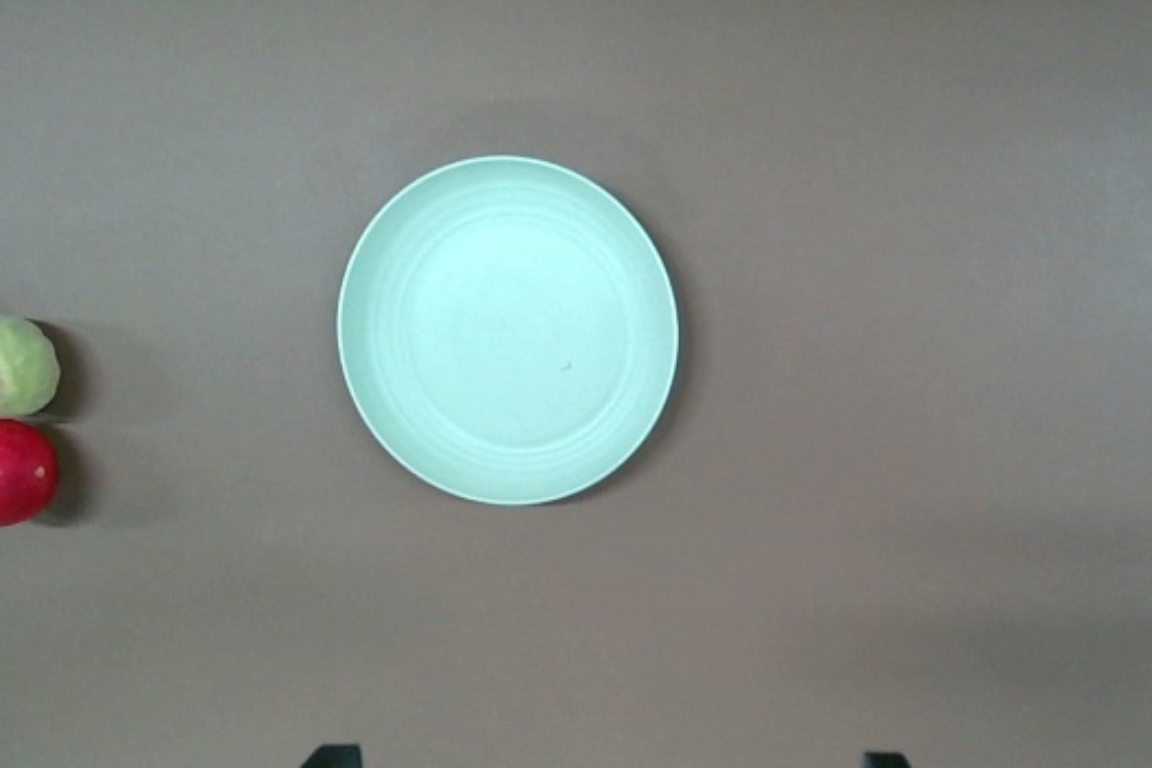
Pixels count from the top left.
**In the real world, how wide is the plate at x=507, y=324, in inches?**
Approximately 8.9 in.

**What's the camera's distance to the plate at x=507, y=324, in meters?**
Somewhere near 0.571 m.

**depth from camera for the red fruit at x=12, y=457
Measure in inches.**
Around 22.2 in.

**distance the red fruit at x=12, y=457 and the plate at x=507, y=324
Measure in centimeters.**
About 34.5 cm.

